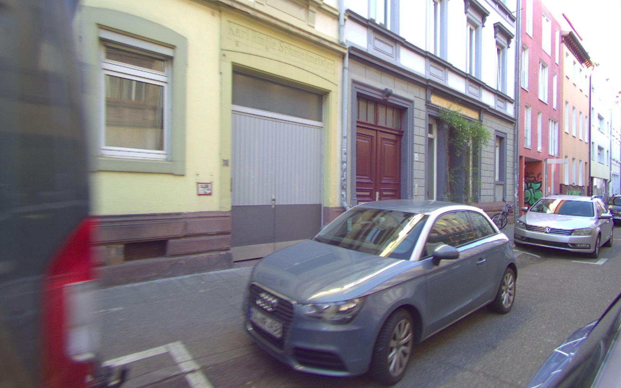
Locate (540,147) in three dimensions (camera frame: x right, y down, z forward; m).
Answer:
(12.16, -2.36, 17.17)

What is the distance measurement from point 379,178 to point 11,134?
7.39m

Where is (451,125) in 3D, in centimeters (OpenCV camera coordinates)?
(513, -241, 1176)

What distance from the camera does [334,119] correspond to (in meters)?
7.27

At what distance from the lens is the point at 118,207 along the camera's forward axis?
457 cm

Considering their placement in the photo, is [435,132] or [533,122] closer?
[435,132]

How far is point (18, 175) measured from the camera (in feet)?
12.7

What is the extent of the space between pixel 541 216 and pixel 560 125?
1539 cm

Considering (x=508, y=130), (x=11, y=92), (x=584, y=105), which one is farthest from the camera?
(x=584, y=105)

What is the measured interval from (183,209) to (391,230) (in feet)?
10.7

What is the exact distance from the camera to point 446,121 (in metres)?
10.7

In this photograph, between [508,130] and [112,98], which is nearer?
[112,98]

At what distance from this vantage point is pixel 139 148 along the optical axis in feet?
16.0

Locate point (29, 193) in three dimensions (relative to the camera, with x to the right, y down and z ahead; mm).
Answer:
(-3481, -11, 3940)

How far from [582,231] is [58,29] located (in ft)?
33.2

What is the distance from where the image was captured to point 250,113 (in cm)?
612

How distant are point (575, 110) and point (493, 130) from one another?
13.8m

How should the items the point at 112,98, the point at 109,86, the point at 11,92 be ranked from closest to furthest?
the point at 109,86
the point at 11,92
the point at 112,98

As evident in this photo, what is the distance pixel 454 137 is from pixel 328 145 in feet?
18.7

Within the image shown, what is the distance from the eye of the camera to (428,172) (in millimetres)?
11055

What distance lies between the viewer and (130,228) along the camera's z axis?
4.54m

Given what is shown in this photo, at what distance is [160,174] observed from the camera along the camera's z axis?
4917 mm

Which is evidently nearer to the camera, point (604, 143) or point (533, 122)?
point (533, 122)
